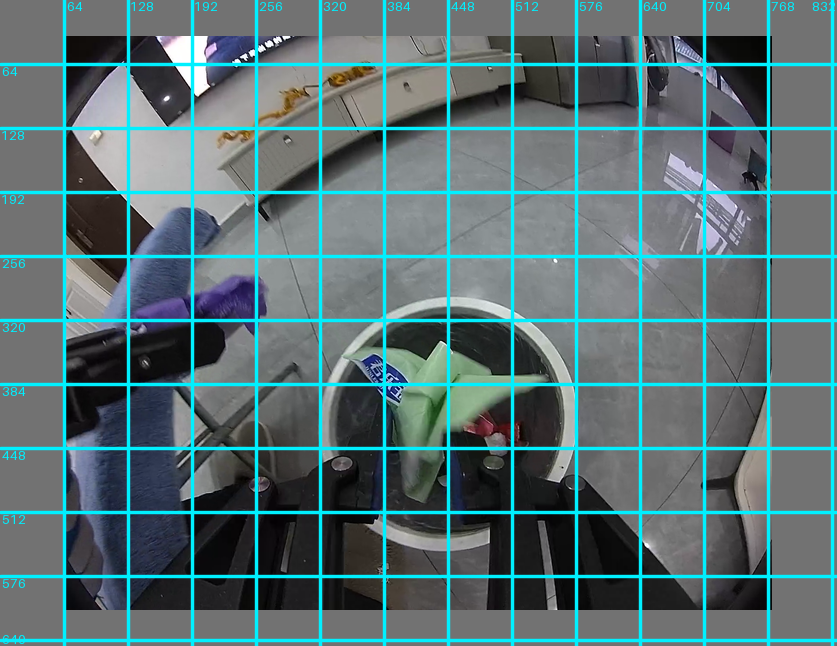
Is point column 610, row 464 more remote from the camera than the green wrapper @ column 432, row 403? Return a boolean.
True

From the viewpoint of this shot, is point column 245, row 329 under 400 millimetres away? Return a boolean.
False

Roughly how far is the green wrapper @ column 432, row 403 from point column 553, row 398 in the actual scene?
173 millimetres.

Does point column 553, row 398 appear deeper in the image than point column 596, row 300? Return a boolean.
False

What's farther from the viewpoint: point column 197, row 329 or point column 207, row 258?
Point column 207, row 258.

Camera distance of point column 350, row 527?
397 millimetres.

